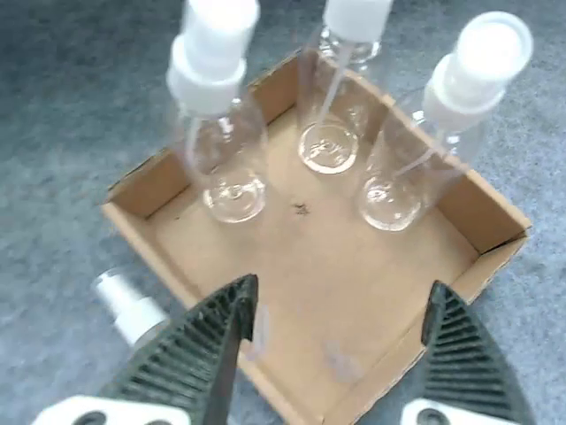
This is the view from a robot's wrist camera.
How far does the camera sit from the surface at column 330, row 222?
About 9.4 inches
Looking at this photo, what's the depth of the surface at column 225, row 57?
About 4.5 inches
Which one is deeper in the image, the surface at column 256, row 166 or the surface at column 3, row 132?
The surface at column 3, row 132
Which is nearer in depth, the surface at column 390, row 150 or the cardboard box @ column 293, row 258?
The surface at column 390, row 150
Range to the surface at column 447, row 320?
About 4.0 inches
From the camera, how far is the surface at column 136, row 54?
About 10.8 inches
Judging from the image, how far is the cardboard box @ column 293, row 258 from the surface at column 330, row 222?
About 1.2 inches
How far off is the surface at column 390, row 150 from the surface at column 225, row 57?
About 3.3 inches
